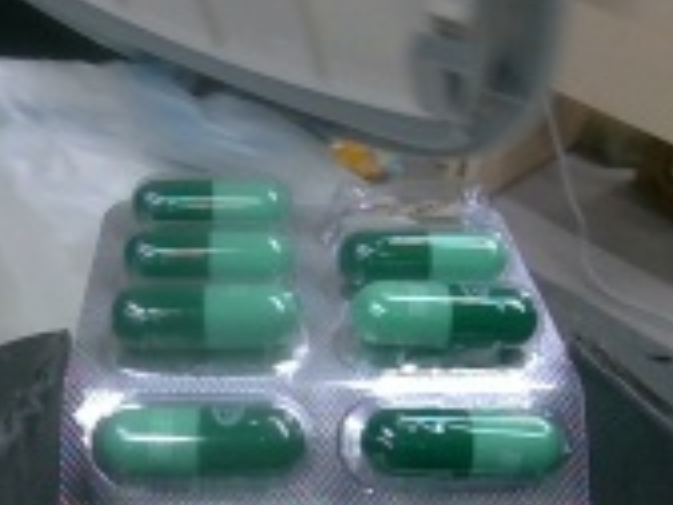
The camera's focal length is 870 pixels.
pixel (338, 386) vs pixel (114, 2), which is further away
That would be pixel (114, 2).
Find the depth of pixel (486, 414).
I'd estimate 3.5in.
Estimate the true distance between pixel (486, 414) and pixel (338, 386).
Roughly 0.6in in a straight line.
